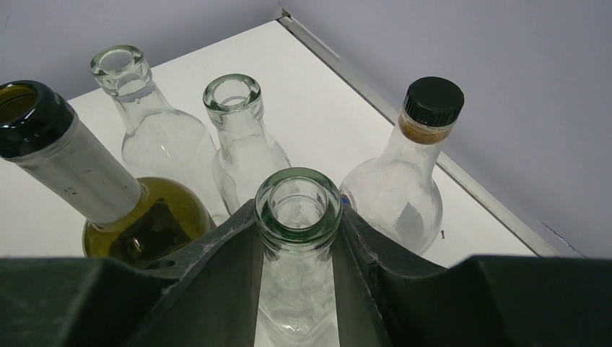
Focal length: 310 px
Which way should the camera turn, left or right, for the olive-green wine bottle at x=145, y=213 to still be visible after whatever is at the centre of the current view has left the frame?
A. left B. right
A
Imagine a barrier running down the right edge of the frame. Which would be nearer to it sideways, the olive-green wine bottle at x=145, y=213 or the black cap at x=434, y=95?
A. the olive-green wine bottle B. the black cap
B
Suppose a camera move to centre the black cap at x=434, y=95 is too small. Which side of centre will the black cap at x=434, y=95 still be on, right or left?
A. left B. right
B
